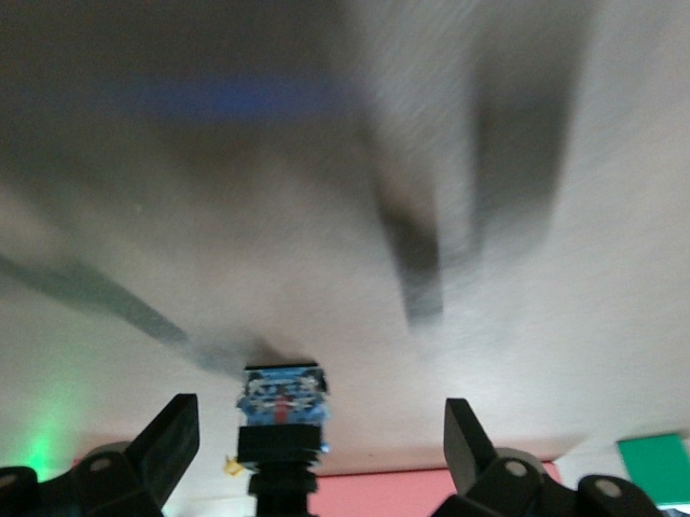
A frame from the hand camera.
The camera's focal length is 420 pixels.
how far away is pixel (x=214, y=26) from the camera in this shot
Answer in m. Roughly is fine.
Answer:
Its depth is about 0.06m.
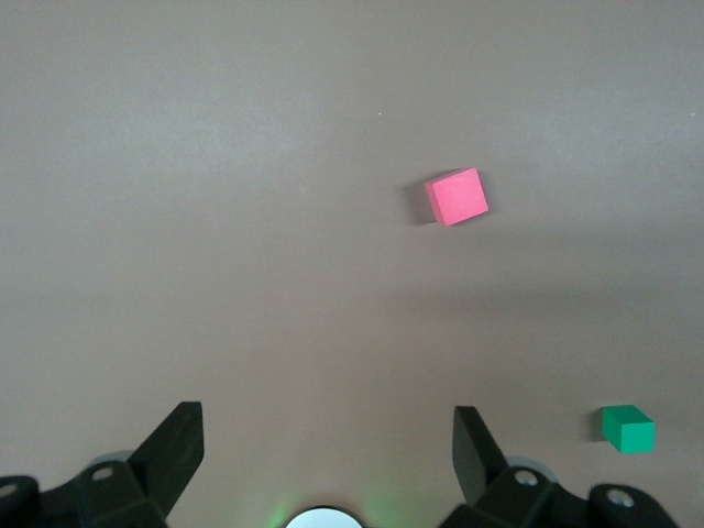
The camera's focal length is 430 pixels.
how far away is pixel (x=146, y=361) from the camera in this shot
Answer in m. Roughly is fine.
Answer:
Its depth is about 0.66m.
